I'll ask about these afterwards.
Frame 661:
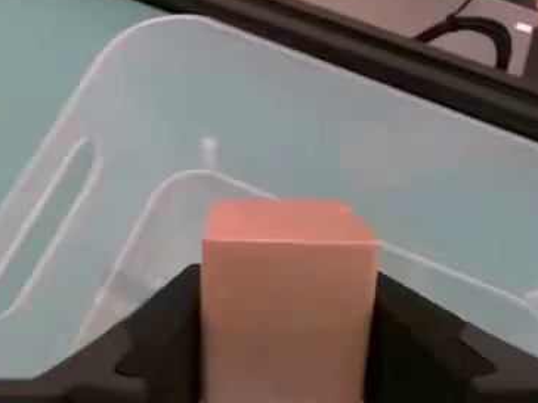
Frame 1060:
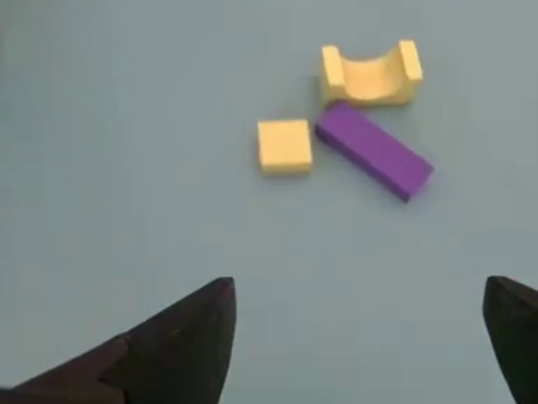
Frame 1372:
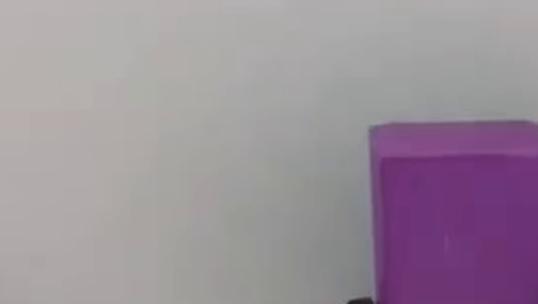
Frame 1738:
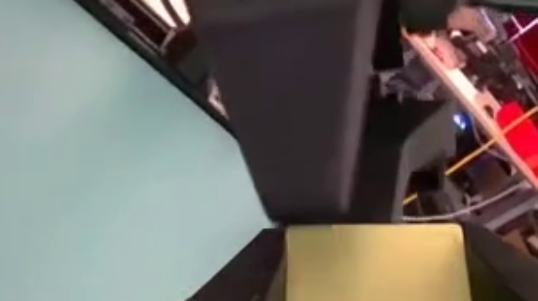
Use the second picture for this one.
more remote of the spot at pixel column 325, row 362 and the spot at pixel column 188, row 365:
spot at pixel column 325, row 362
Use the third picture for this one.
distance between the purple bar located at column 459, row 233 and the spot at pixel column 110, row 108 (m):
0.067
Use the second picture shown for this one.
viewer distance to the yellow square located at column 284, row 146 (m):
0.274
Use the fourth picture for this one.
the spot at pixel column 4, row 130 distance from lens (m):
0.388
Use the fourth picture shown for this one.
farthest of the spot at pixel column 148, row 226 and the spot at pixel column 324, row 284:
spot at pixel column 148, row 226
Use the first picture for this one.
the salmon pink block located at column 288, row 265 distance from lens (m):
0.081
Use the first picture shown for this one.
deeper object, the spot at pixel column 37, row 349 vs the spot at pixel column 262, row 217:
spot at pixel column 37, row 349
